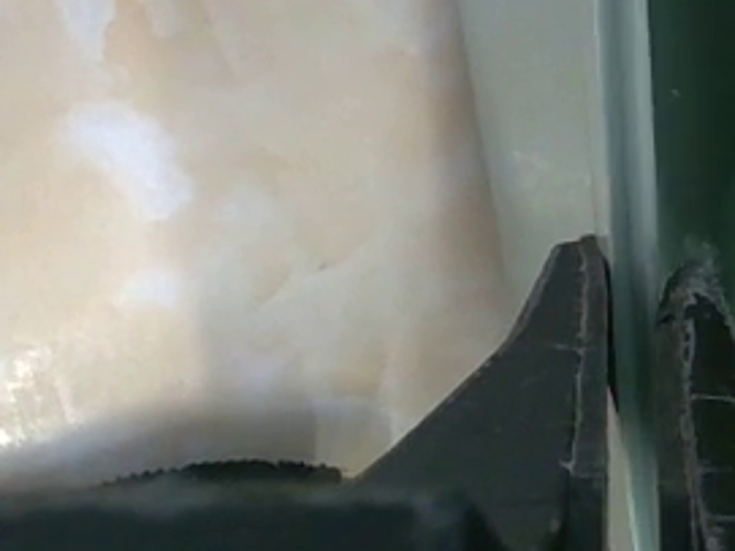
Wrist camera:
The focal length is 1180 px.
Prompt: Which one is more distant from the lens: the surface at (x=410, y=128) or the surface at (x=478, y=460)?
Response: The surface at (x=410, y=128)

Prompt: Range to the surface at (x=690, y=63) in cm?
Response: 23.2 cm

Prompt: Along the viewing direction, how far away is the surface at (x=326, y=126) in cm?
Response: 23.0 cm

Prompt: distance the surface at (x=690, y=63) and the surface at (x=104, y=454)
Use cm.
Response: 13.6 cm

Prompt: Depth estimate for the surface at (x=275, y=139), please. Use cm.
Response: 22.8 cm

Prompt: At what distance from the camera does the surface at (x=104, y=454) appear in cm?
Response: 23.9 cm

Prompt: What's the range from the camera to the surface at (x=405, y=348) in cm?
Response: 24.9 cm

